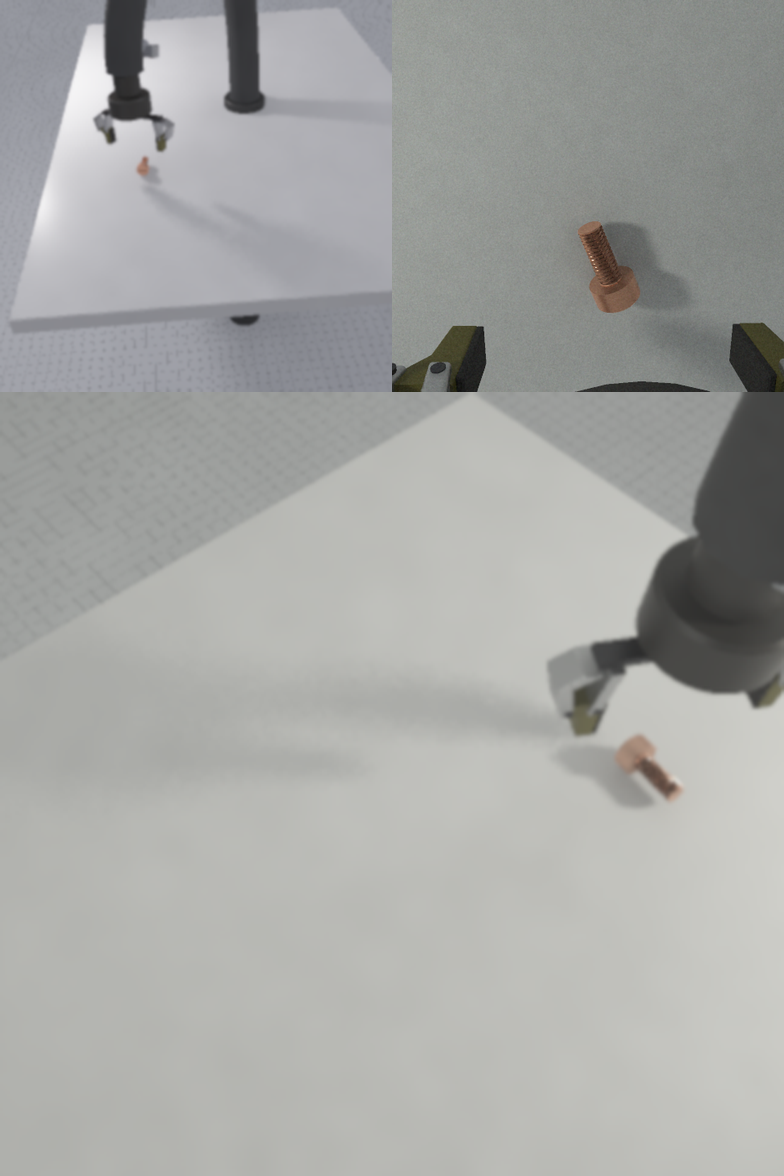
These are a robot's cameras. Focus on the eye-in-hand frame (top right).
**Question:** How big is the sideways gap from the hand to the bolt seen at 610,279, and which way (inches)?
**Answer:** right by 0.2

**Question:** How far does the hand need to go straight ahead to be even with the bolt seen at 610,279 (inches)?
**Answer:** 1.6

